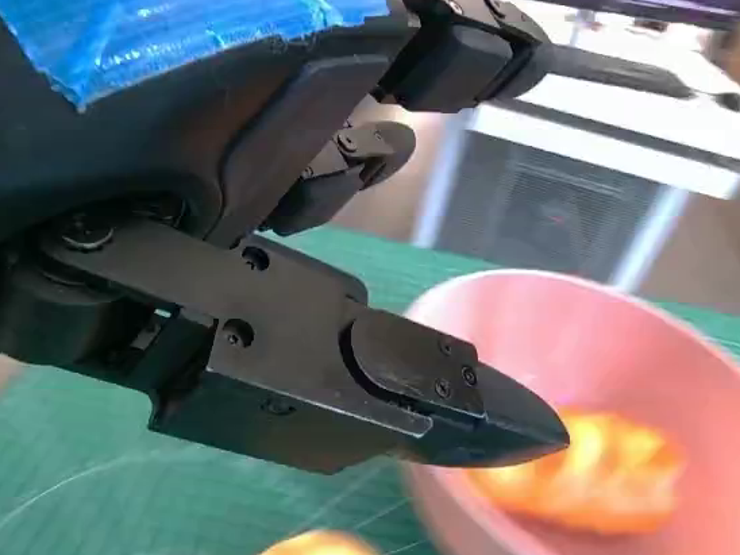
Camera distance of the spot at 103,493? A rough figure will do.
Somewhere near 254 mm.

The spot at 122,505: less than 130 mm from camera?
No.

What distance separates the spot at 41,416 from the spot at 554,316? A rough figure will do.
297 mm or so.

